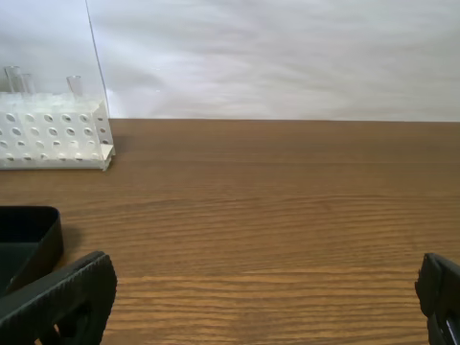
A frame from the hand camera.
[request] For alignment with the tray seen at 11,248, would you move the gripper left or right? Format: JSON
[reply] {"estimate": "left"}
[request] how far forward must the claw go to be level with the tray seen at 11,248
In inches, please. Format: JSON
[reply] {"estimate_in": 5.3}
